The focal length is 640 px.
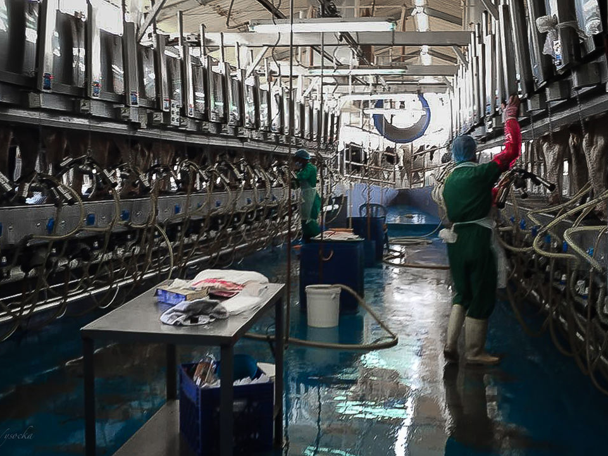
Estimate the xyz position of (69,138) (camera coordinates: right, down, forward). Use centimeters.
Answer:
(-174, -66, 485)

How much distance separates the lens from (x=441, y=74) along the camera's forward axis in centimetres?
1013

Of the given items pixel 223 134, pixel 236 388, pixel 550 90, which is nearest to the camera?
pixel 236 388

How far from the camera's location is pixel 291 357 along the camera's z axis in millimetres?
4099

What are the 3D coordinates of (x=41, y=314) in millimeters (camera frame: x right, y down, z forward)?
(-1926, 636, 4801)

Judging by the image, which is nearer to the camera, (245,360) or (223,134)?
(245,360)

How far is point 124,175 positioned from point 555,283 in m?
3.55

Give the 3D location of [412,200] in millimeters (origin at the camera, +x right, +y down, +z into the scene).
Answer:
(2867, -720, 16993)

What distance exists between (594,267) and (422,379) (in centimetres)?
116

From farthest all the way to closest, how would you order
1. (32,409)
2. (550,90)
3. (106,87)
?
(106,87) > (550,90) > (32,409)

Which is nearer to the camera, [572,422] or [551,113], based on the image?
[572,422]

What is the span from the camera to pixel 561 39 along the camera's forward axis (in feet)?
10.5

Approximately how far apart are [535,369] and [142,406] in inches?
90.5

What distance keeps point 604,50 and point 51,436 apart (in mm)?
3033

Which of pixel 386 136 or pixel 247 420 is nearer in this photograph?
pixel 247 420

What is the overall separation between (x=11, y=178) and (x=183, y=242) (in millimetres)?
2147

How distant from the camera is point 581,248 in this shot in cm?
328

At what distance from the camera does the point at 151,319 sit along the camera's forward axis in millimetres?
2190

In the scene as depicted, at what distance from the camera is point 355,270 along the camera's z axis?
18.2ft

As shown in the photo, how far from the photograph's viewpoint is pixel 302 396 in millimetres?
3371

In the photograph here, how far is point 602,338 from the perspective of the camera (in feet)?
11.3

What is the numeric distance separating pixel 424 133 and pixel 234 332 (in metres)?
14.1

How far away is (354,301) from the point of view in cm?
547
